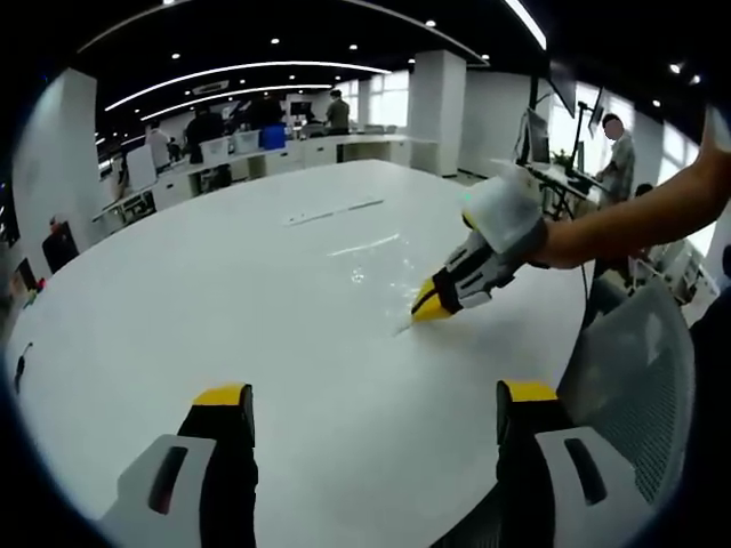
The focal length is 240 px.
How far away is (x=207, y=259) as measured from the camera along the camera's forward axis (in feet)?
1.377

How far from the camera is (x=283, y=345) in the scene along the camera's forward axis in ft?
0.884

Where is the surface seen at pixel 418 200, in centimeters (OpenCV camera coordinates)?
(14.3, -22.7, 70.7)

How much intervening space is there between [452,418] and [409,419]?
44 millimetres

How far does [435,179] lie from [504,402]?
101.1 cm

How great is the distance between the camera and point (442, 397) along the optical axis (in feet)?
0.719

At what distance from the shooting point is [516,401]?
0.075 m

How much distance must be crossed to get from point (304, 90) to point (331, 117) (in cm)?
267.0

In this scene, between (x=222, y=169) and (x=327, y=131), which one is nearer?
(x=222, y=169)

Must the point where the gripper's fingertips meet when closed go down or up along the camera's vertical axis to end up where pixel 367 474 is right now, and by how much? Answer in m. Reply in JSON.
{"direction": "down", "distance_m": 0.121}

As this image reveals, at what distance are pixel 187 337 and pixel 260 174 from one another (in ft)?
8.482

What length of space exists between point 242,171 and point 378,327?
415.6 centimetres

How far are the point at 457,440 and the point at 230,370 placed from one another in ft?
0.838

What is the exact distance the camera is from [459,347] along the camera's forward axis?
10.75 inches

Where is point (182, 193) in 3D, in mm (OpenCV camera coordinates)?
(-1754, -750, 1634)

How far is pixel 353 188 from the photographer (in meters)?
0.783

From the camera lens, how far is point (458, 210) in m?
0.654

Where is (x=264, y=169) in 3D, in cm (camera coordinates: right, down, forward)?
(-112.6, -110.2, 219.2)

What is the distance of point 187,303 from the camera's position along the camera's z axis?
0.314 metres

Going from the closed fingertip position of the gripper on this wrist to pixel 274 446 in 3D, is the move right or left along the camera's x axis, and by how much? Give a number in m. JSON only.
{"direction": "left", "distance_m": 0.087}

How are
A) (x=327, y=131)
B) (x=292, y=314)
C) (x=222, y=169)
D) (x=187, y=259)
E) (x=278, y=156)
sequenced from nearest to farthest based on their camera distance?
1. (x=292, y=314)
2. (x=187, y=259)
3. (x=278, y=156)
4. (x=222, y=169)
5. (x=327, y=131)

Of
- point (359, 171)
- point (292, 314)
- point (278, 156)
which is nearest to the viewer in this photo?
point (292, 314)

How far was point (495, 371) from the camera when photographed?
24.1 centimetres

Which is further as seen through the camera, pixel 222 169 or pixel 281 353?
pixel 222 169

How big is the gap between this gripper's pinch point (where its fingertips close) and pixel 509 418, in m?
0.079

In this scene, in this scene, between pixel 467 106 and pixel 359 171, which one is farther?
pixel 467 106

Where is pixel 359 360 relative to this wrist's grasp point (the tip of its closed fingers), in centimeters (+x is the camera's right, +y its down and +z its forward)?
(-1.2, 4.5, 13.5)
